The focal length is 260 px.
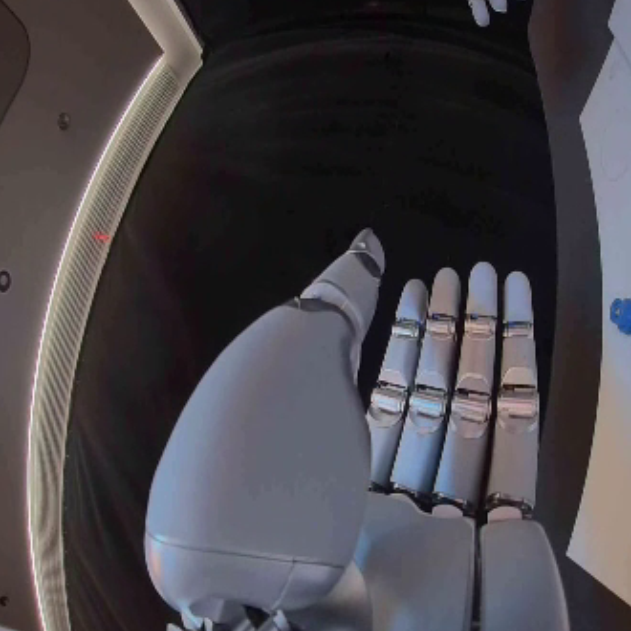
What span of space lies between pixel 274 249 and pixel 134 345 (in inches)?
23.93

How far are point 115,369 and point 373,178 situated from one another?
1045 millimetres

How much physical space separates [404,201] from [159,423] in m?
0.857

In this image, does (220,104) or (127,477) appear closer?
(127,477)

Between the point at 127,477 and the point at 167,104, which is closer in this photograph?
the point at 127,477

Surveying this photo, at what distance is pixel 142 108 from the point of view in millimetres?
1142

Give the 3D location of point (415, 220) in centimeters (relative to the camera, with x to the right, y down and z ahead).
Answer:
(23.6, -18.4, 57.4)

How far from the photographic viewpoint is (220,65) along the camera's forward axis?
1.178 meters

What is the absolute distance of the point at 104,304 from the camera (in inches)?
38.16

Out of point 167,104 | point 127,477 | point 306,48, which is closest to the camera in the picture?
point 127,477

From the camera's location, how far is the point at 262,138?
2.766 feet

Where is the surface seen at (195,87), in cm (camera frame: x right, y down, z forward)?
(-71.9, -108.4, 124.0)

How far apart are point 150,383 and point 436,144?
1036mm

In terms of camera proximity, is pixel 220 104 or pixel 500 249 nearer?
pixel 500 249

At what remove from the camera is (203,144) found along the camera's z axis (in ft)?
3.258

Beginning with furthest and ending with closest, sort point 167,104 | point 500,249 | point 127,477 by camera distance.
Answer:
1. point 167,104
2. point 127,477
3. point 500,249

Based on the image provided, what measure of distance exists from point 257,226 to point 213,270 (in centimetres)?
17.4

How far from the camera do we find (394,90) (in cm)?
69.0

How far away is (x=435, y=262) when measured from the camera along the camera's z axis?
534 mm

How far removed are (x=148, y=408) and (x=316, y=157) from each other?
818 mm

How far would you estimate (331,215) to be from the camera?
0.660 meters

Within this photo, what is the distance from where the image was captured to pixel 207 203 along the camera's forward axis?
2.832ft

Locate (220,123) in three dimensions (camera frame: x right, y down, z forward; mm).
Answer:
(-419, -672, 987)
